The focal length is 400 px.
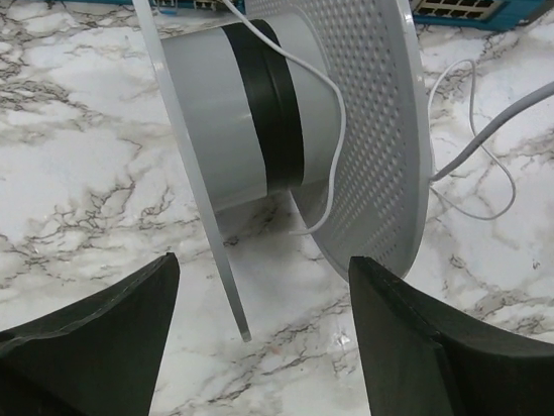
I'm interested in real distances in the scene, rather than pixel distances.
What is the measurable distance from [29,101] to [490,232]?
14.09 inches

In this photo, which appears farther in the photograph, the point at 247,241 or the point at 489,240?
the point at 489,240

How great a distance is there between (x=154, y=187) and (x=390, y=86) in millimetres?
207

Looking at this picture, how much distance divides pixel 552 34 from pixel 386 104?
13.12 inches

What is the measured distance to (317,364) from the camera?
27.8cm

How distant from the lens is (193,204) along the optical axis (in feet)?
0.929

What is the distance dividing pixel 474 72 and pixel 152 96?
0.258 meters

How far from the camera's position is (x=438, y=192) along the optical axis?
30.6 centimetres

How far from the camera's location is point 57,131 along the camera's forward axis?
27.8cm

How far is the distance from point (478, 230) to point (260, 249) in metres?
0.174

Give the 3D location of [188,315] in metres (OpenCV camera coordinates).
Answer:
(-0.061, 0.074, 0.271)

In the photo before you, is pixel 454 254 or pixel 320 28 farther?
pixel 454 254

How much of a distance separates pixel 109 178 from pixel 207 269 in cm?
9.3

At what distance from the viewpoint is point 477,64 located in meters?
0.331

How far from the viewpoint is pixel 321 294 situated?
28.5 cm

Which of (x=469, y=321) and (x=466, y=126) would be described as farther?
(x=466, y=126)

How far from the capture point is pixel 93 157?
0.279 m

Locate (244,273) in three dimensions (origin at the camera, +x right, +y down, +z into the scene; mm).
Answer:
(-23, 46, 281)

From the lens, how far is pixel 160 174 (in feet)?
0.929

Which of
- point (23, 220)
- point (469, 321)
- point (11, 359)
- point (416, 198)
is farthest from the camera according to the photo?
point (23, 220)

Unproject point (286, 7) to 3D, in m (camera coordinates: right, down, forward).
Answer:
(0.004, -0.089, 0.177)

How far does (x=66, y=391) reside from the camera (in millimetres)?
69

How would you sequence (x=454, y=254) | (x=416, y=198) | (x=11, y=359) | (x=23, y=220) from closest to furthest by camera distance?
(x=11, y=359), (x=416, y=198), (x=23, y=220), (x=454, y=254)
